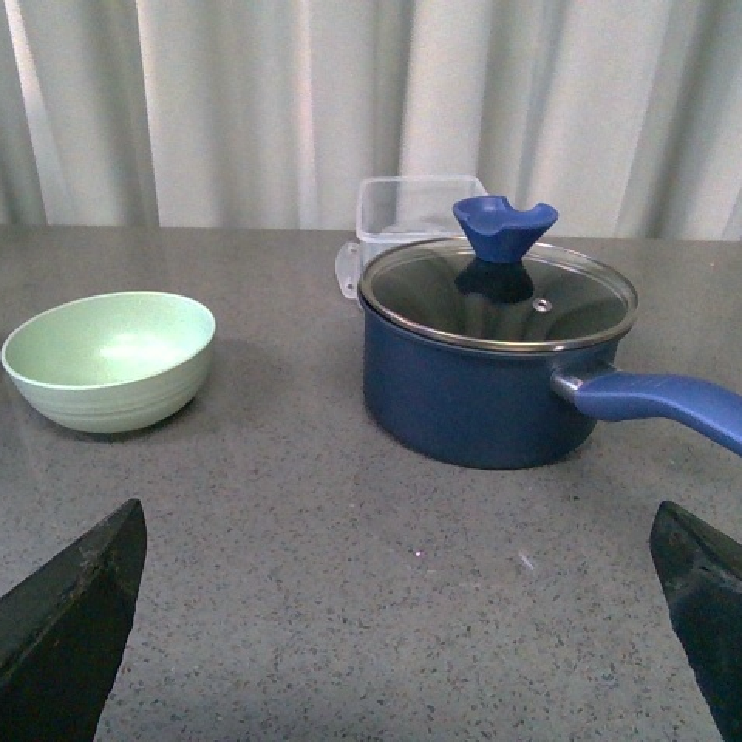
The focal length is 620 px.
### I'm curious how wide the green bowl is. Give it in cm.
12.6

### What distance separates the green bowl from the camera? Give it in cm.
45.5

